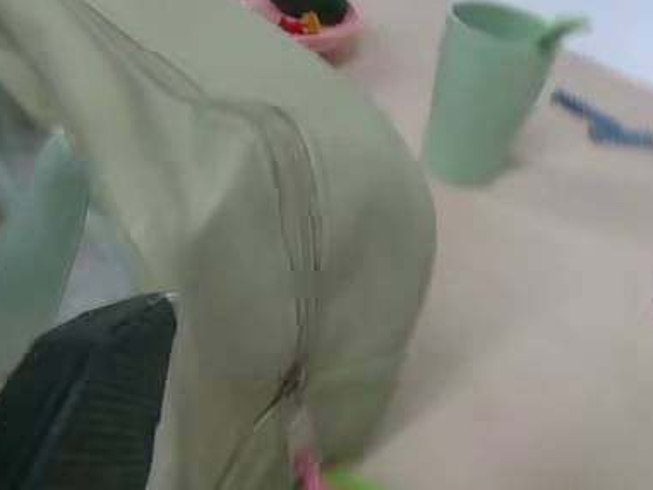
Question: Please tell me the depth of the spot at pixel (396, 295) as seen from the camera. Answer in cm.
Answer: Maybe 23.1 centimeters.

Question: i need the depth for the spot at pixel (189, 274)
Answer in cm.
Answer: Around 15.6 centimeters.

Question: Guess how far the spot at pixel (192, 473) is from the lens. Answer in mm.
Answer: Approximately 179 millimeters.

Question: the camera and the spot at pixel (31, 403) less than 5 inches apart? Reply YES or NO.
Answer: YES.

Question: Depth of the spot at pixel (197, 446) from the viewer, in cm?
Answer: Around 17.7 centimeters.

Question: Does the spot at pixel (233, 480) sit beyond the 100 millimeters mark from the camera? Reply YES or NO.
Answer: YES.

